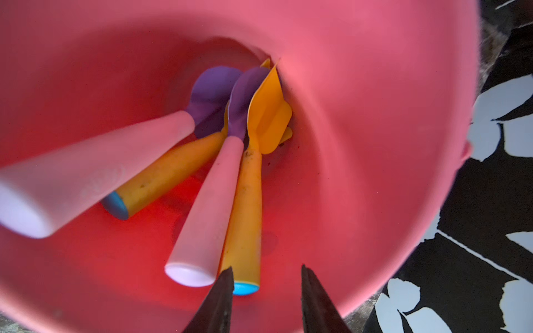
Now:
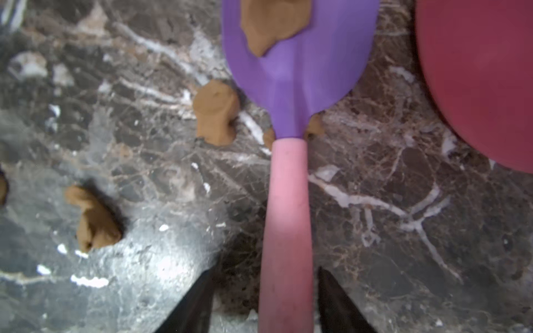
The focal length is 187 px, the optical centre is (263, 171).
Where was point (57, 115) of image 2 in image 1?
out of view
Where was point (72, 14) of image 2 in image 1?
out of view
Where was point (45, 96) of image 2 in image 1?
out of view
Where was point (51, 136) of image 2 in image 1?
out of view
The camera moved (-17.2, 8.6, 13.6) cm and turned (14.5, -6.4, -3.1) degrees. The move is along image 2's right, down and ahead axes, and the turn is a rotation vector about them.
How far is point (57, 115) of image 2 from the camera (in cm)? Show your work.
Same point in image 1: out of view, so can't triangulate
Depth by eye ≈ 9.1 cm
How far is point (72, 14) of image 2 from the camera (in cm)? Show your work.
Same point in image 1: out of view, so can't triangulate
Depth by eye ≈ 9.1 cm
